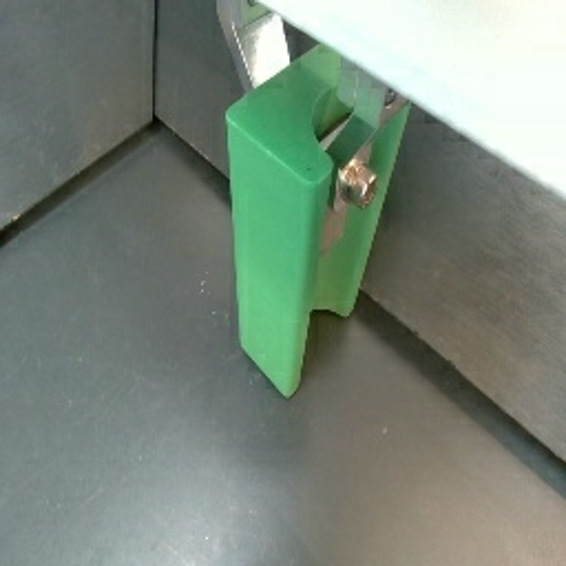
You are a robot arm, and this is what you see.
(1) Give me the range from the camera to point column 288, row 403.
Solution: 170 millimetres
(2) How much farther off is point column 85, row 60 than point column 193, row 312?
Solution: 38 millimetres
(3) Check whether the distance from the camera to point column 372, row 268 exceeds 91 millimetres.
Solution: yes
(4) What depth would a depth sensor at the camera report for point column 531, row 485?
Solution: 154 millimetres
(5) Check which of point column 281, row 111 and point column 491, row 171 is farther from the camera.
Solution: point column 491, row 171
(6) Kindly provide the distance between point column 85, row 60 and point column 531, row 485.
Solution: 312 millimetres
